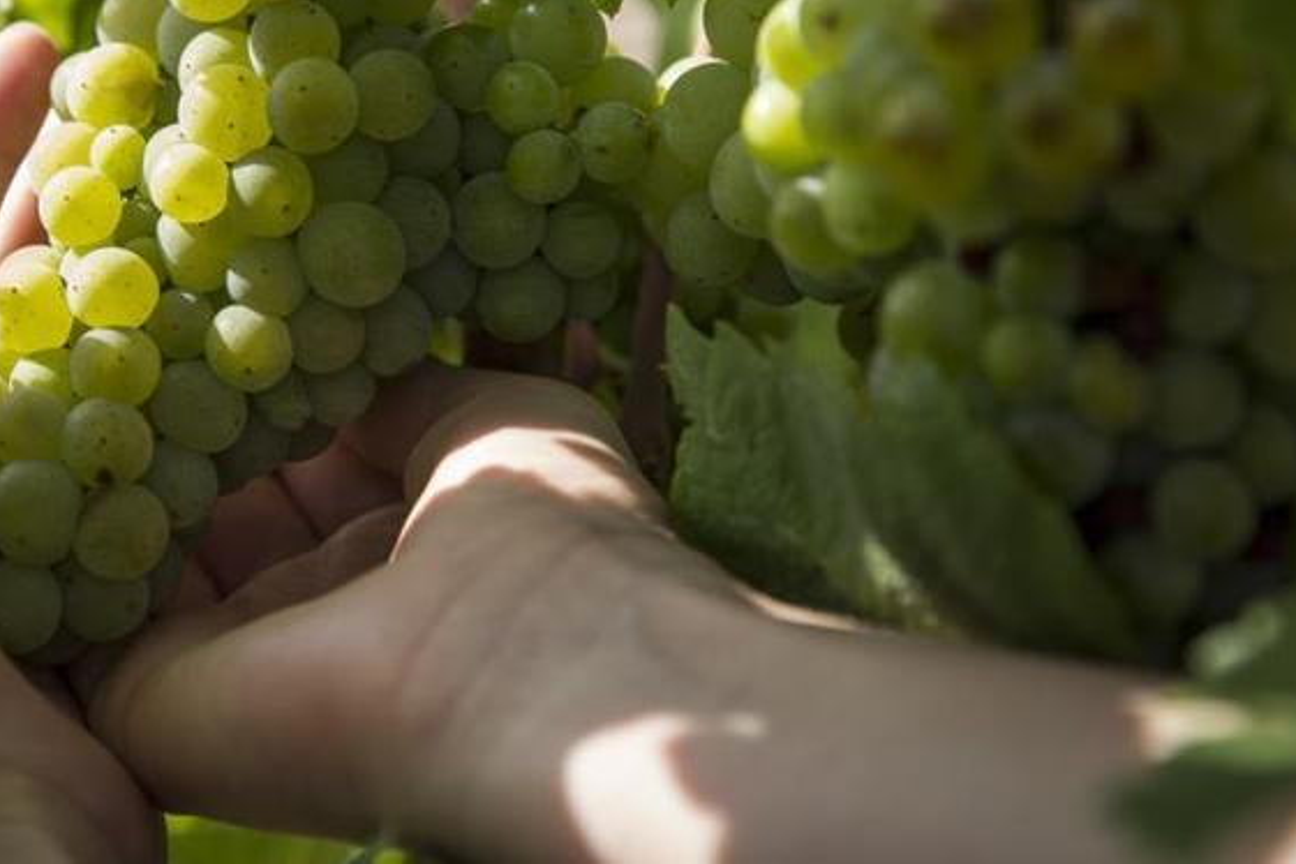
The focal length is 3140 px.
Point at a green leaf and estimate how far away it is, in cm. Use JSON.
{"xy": [874, 500], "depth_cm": 49.1}
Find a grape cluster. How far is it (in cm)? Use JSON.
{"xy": [1033, 192], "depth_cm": 46.3}
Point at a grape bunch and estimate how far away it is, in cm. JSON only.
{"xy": [262, 246], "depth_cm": 59.8}
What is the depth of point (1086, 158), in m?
0.45
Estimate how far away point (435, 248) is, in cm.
60.5
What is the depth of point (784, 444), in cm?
52.6
